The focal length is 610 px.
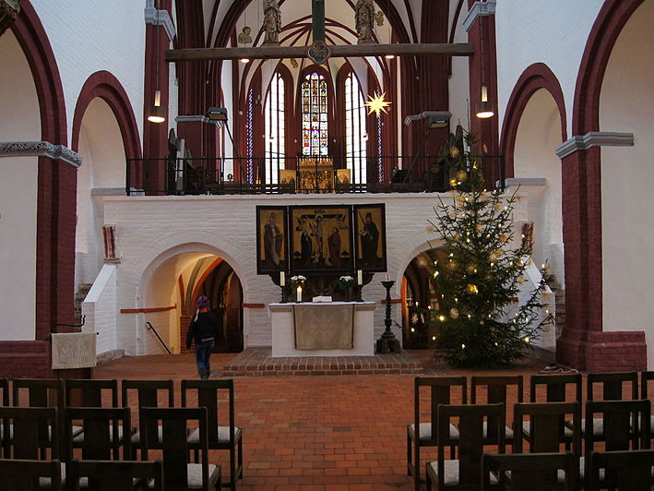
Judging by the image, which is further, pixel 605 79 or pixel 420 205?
pixel 420 205

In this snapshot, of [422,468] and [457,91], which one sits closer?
[422,468]

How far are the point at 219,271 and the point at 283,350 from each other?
1081 centimetres

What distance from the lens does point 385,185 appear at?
1765 cm

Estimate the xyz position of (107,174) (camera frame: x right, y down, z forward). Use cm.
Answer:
(-525, -169, 1463)

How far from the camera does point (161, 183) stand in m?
15.9

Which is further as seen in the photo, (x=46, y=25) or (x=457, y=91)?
(x=457, y=91)

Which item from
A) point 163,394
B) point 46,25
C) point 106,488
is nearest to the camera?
point 106,488

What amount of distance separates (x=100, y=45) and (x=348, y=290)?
7101 mm

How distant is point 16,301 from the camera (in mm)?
10027

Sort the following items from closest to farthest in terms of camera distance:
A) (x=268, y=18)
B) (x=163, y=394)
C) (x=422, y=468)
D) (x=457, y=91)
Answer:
1. (x=422, y=468)
2. (x=163, y=394)
3. (x=268, y=18)
4. (x=457, y=91)

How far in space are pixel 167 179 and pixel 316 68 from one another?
21.7 metres

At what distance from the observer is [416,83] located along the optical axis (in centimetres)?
2222

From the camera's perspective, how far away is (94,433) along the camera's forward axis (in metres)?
3.69

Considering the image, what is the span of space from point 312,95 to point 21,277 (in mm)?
27635

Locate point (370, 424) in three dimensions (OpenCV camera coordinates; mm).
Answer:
(479, 1971, 6740)

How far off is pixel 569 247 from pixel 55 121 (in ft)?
29.8

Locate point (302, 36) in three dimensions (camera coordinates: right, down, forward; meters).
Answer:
(-1.36, -11.42, 33.38)

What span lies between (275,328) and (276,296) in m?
2.42

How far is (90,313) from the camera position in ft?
40.0

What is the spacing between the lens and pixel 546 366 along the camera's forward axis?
10.5m

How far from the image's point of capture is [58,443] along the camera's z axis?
382cm

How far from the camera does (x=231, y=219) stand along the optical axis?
44.1 ft
